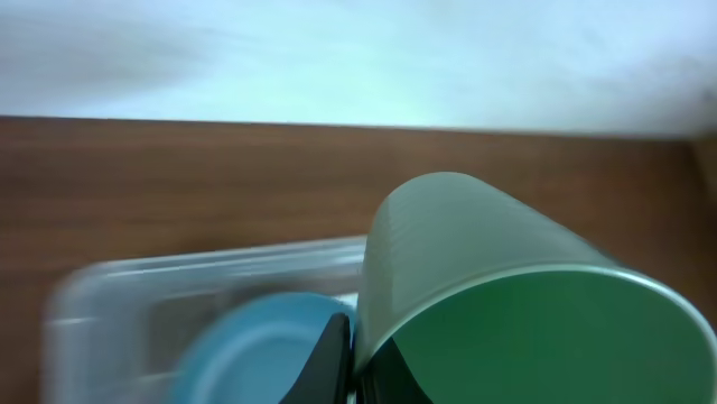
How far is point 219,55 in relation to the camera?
0.312 meters

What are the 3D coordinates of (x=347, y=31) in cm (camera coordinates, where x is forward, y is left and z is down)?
(31.0, 1.0, -14.6)

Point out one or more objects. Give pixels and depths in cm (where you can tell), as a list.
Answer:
- cup [505,303]
- container [112,293]: 24.4 cm

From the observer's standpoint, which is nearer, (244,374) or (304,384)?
(304,384)

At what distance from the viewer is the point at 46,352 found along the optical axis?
0.997ft

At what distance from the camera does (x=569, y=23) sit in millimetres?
343

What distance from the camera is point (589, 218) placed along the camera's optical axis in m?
0.571

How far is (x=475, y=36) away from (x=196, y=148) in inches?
12.10

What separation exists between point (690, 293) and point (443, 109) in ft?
1.773

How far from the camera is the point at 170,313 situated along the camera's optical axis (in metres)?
0.338

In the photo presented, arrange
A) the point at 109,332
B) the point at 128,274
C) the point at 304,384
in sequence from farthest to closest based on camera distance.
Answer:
the point at 109,332 → the point at 128,274 → the point at 304,384

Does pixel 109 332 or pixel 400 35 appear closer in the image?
pixel 109 332

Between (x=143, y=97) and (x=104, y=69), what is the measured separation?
4.6 cm

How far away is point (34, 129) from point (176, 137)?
12.4cm

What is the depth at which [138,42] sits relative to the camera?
0.284 m

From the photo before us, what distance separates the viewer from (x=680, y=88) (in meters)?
0.513

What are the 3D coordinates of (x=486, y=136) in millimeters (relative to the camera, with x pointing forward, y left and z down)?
(545, -192, -99)

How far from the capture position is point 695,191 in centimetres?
69.1
